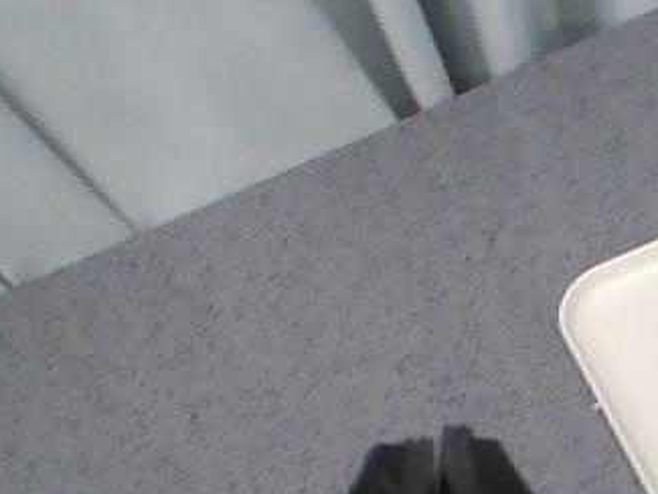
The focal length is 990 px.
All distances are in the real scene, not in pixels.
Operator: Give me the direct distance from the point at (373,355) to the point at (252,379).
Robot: roughly 2.9 inches
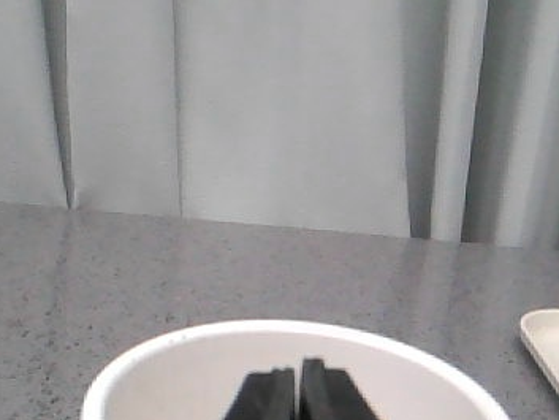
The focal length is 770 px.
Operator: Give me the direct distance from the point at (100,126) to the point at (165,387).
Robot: roughly 17.3 inches
